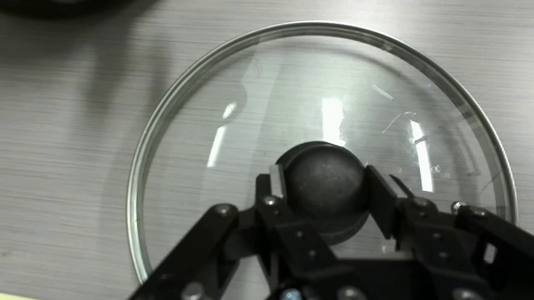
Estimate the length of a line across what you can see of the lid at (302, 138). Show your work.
True size ~ 24.4 cm
Endpoints: (132, 165), (481, 110)
Size in pixels = sqrt((481 - 132)**2 + (165 - 110)**2) = 353 px
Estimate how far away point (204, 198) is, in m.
0.231
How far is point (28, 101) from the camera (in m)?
0.260
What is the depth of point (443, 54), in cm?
24.1
